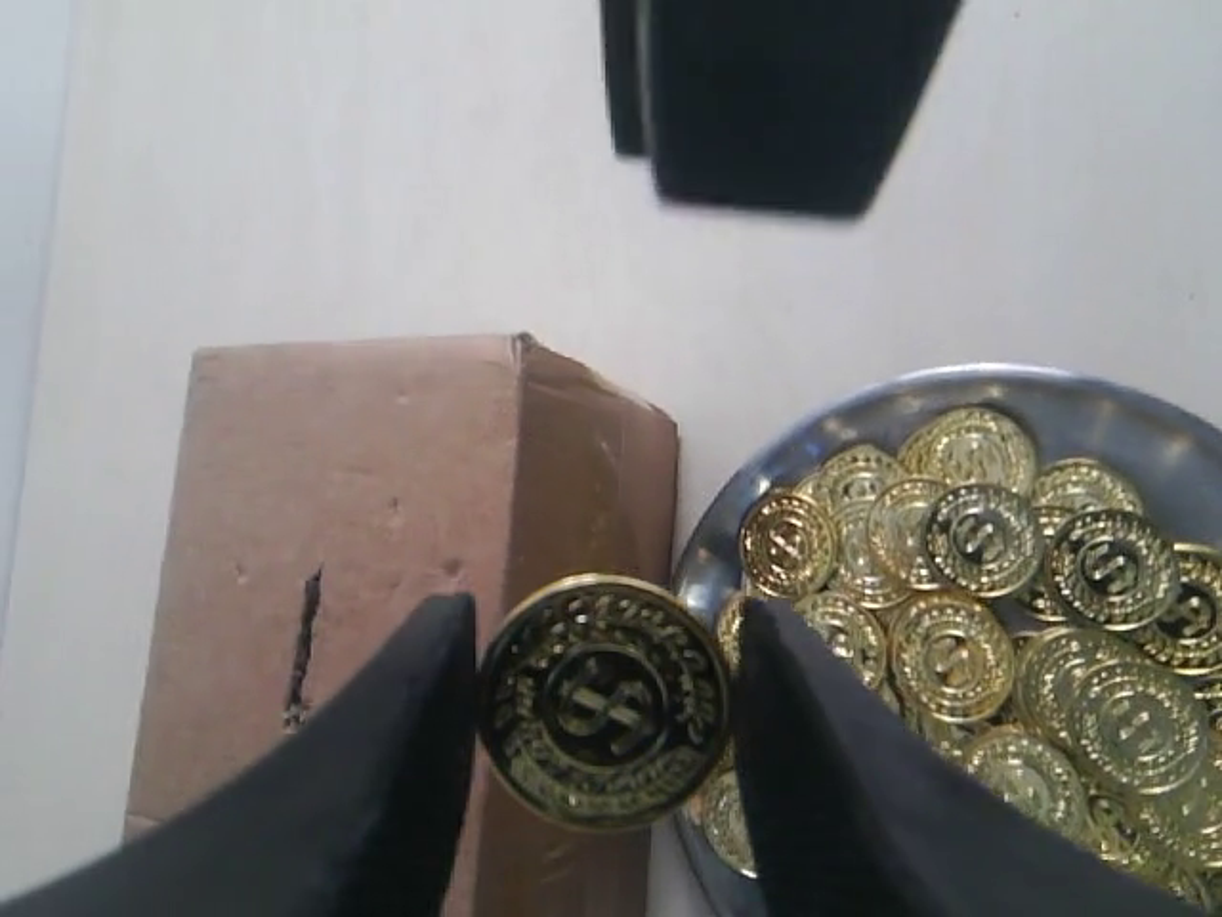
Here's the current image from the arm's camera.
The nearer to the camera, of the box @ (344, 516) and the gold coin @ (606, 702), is the gold coin.
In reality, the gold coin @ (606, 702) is three centimetres wide.
